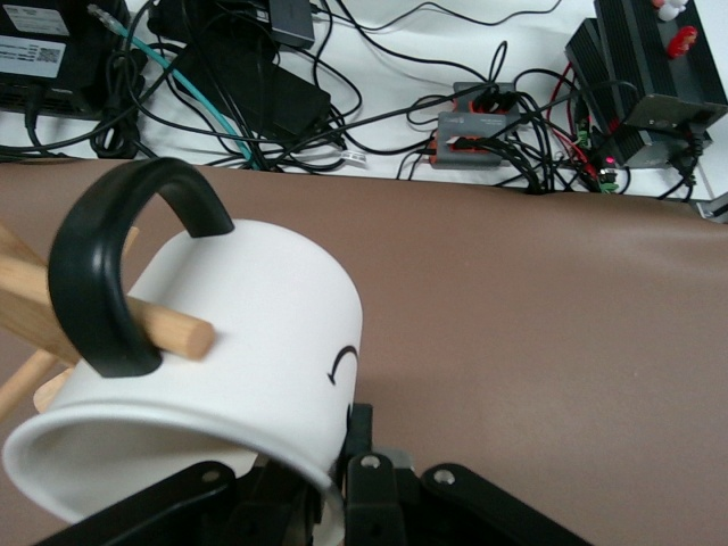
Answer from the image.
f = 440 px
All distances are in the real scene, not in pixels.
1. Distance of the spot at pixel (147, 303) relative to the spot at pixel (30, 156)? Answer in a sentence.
A string stretched from the spot at pixel (30, 156) to the spot at pixel (147, 303) would measure 476 millimetres.
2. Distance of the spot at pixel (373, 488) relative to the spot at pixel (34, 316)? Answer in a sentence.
A string stretched from the spot at pixel (34, 316) to the spot at pixel (373, 488) would measure 129 millimetres.
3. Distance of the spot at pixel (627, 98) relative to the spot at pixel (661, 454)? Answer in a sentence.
A string stretched from the spot at pixel (661, 454) to the spot at pixel (627, 98) would measure 437 millimetres.
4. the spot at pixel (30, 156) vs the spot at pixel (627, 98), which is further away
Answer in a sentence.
Between the spot at pixel (30, 156) and the spot at pixel (627, 98), the one lying at greater depth is the spot at pixel (627, 98).
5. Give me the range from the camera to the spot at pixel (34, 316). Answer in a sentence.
Looking through the camera, the spot at pixel (34, 316) is about 149 millimetres away.
